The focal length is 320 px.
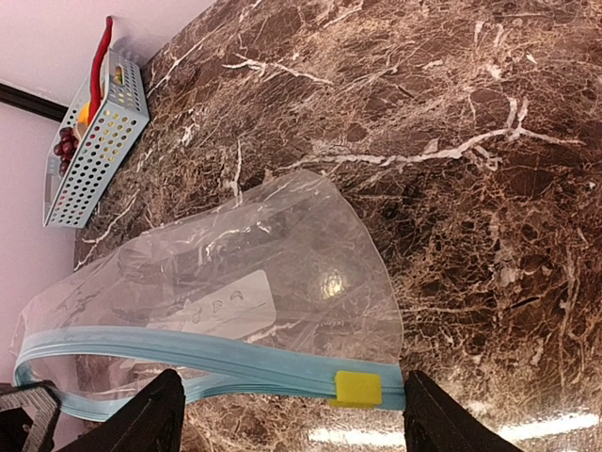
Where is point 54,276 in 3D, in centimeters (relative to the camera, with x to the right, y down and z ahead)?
(-49.6, 10.3, 54.0)

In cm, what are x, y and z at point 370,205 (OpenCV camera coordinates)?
(5.3, -1.4, 21.6)

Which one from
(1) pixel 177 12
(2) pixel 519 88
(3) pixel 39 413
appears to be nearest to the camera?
(3) pixel 39 413

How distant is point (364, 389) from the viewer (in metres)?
0.088

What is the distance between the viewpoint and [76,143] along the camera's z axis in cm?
44.1

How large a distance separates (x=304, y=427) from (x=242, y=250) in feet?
0.488

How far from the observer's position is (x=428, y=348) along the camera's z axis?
175 millimetres

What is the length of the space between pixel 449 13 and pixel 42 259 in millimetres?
759

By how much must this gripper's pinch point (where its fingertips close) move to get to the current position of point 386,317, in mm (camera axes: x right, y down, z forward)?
(59, 6, 100)

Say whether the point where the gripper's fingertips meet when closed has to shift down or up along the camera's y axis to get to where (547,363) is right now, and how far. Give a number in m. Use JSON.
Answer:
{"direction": "down", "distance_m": 0.025}

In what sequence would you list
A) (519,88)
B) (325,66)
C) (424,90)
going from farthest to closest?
(325,66) > (424,90) > (519,88)

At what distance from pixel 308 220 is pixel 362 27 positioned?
0.179 metres

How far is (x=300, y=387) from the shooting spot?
0.299 ft

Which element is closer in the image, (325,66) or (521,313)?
(521,313)

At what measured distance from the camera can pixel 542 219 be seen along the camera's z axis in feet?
0.487

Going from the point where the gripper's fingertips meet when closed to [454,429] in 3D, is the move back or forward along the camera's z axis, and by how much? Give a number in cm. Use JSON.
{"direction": "back", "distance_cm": 3.5}

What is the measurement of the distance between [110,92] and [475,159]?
17.34 inches

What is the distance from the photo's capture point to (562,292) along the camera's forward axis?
0.135 metres

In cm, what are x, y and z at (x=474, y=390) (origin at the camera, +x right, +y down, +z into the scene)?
(10.8, 9.7, 15.3)

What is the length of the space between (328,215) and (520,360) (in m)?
0.161

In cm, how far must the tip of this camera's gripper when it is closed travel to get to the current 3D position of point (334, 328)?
11.2

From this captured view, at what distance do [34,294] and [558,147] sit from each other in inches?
30.92

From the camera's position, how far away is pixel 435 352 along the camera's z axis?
6.78 inches

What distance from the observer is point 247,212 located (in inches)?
10.75

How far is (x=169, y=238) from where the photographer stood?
316 millimetres

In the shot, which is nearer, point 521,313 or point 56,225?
point 521,313
